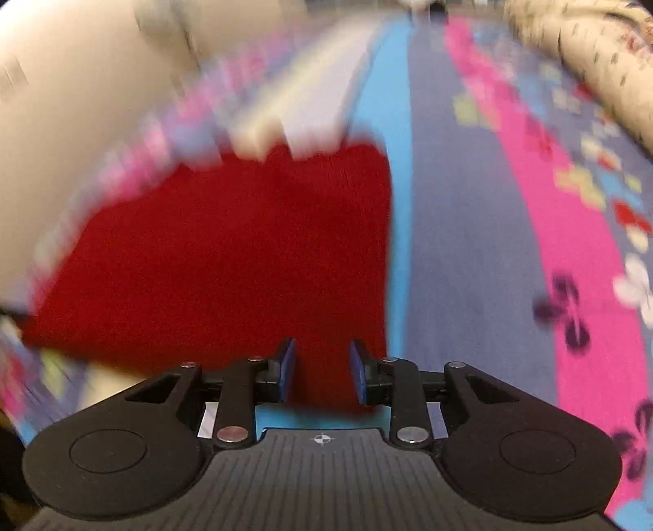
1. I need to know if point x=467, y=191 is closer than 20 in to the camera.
yep
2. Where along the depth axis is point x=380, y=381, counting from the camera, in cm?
9 cm
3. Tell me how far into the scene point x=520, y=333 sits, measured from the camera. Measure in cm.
19 cm
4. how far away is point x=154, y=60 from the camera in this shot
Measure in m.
1.41 m
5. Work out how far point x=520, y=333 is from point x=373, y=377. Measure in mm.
162 mm
